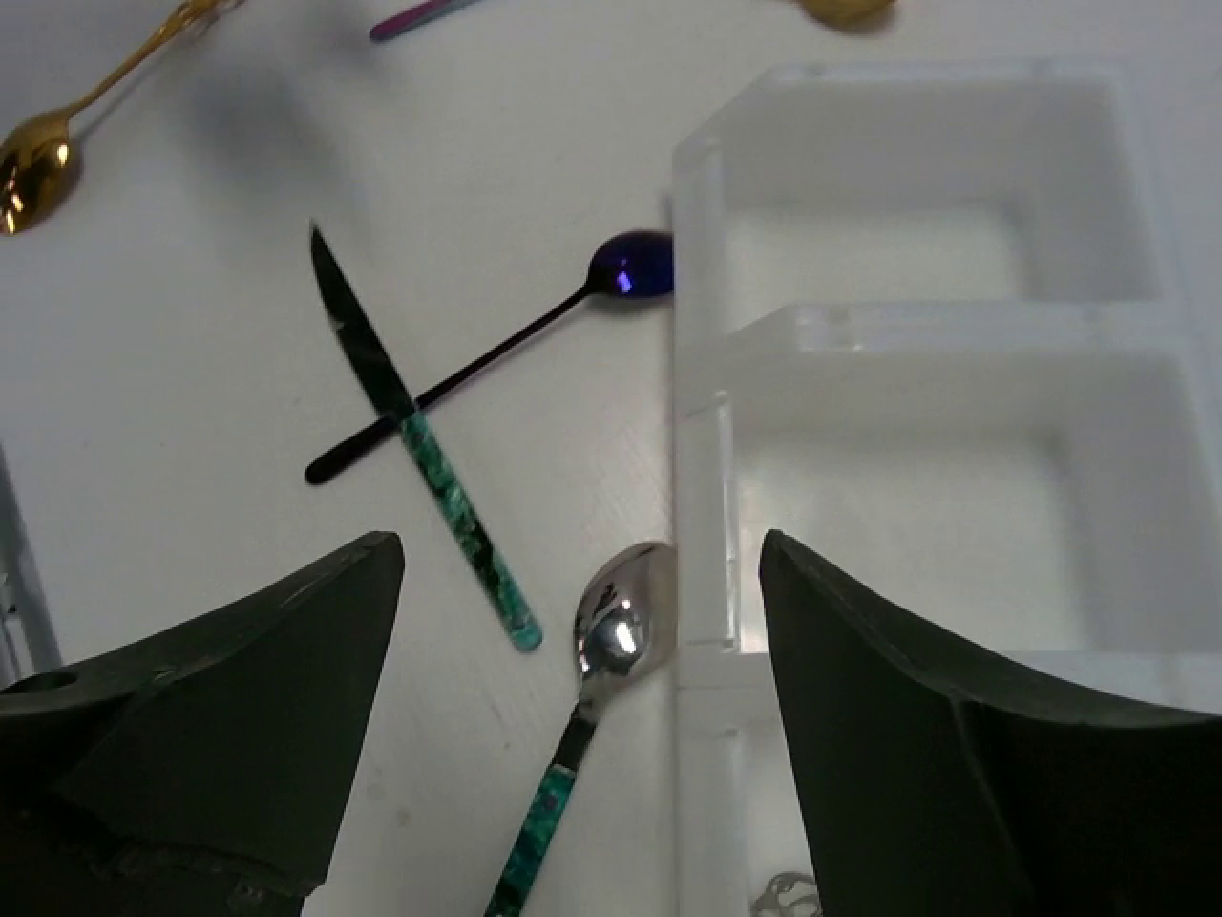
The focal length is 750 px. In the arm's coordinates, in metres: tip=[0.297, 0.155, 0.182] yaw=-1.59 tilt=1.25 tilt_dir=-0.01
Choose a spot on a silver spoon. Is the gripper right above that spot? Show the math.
Silver spoon: pixel (615, 640)
Spot straight below the gripper: (608, 653)
Offset right in the picture ≈ 0.003 m
Offset up in the picture ≈ 0.005 m
Picture right, in the arm's axes = (cos(yaw), sin(yaw)) = (cos(-1.59), sin(-1.59)) = (-0.019, -1.000)
Picture up, in the arm's axes = (-sin(yaw), cos(yaw)) = (1.000, -0.019)
Move = offset right × picture right + offset up × picture up = 0.003 × (-0.019, -1.000) + 0.005 × (1.000, -0.019) = (0.005, -0.003) m
Goal = tip + move = (0.297, 0.155) + (0.005, -0.003) = (0.302, 0.152) m
Distance to move = √(0.005² + (-0.003)²) = 0.006 m
Lined up (within 0.02 m)? 0.006 < 0.02, so yes
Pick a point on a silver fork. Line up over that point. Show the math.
Silver fork: pixel (783, 891)
Spot straight below the gripper: (608, 653)
Offset right in the picture ≈ 0.065 m
Offset up in the picture ≈ -0.086 m
Picture right, in the arm's axes = (cos(yaw), sin(yaw)) = (cos(-1.59), sin(-1.59)) = (-0.019, -1.000)
Picture up, in the arm's axes = (-sin(yaw), cos(yaw)) = (1.000, -0.019)
Move = offset right × picture right + offset up × picture up = 0.065 × (-0.019, -1.000) + (-0.086) × (1.000, -0.019) = (-0.087, -0.063) m
Goal = tip + move = (0.297, 0.155) + (-0.087, -0.063) = (0.210, 0.092) m
Distance to move = √((-0.087)² + (-0.063)²) = 0.107 m
Lined up to begin with (within 0.02 m)? 0.107 ≥ 0.02, so no
